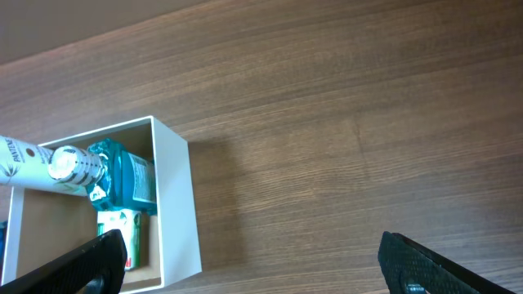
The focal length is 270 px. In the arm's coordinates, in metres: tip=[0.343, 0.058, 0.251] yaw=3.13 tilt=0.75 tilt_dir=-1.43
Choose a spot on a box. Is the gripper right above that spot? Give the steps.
Box: pixel (51, 227)
Where the gripper would land: (288, 234)
Gap right in the image ≈ -0.310 m
Gap up in the image ≈ 0.005 m
Image right, in the arm's axes = (cos(yaw), sin(yaw)) = (cos(3.13), sin(3.13)) = (-1.000, 0.012)
Image up, in the arm's axes = (-sin(yaw), cos(yaw)) = (-0.012, -1.000)
Move = gap right * image right + gap up * image up = -0.310 * (-1.000, 0.012) + 0.005 * (-0.012, -1.000) = (0.310, -0.009) m
Target = tip + move = (0.343, 0.058) + (0.310, -0.009) = (0.653, 0.049) m
Length of the move = sqrt(0.310^2 + (-0.009)^2) = 0.310 m
Lined up (within 0.02 m)? 0.310 >= 0.02, so no
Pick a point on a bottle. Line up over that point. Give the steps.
Bottle: pixel (24, 158)
Where the gripper would land: (288, 234)
Gap right in the image ≈ -0.268 m
Gap up in the image ≈ 0.074 m
Image right, in the arm's axes = (cos(yaw), sin(yaw)) = (cos(3.13), sin(3.13)) = (-1.000, 0.012)
Image up, in the arm's axes = (-sin(yaw), cos(yaw)) = (-0.012, -1.000)
Move = gap right * image right + gap up * image up = -0.268 * (-1.000, 0.012) + 0.074 * (-0.012, -1.000) = (0.267, -0.077) m
Target = tip + move = (0.343, 0.058) + (0.267, -0.077) = (0.610, -0.019) m
Length of the move = sqrt(0.267^2 + (-0.077)^2) = 0.278 m
Lined up already (within 0.02 m)? 0.278 >= 0.02, so no
